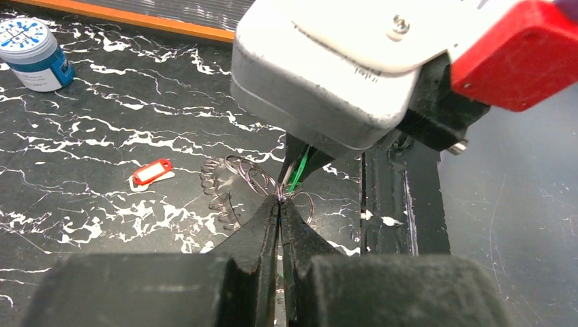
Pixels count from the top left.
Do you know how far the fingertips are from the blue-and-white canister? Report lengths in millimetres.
400 millimetres
